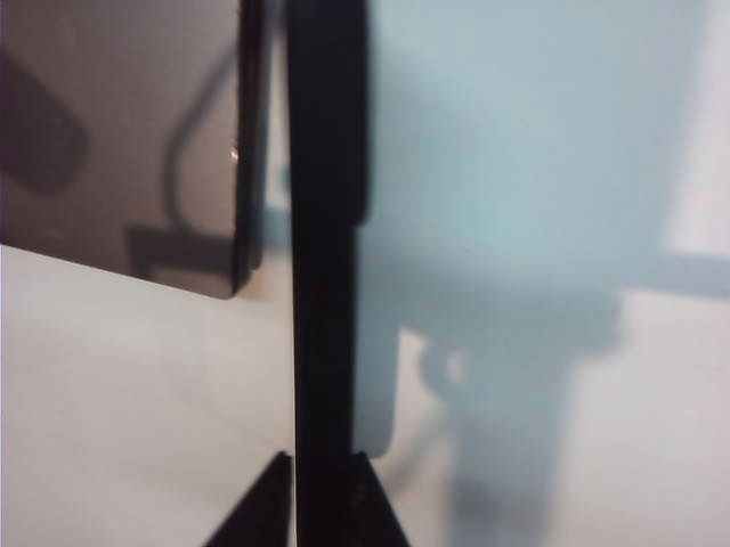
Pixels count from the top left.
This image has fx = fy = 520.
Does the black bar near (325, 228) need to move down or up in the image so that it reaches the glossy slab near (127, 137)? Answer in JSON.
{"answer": "up"}
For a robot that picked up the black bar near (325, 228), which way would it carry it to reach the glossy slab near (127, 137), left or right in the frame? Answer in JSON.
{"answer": "left"}
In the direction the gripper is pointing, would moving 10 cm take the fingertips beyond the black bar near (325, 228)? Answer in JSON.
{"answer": true}
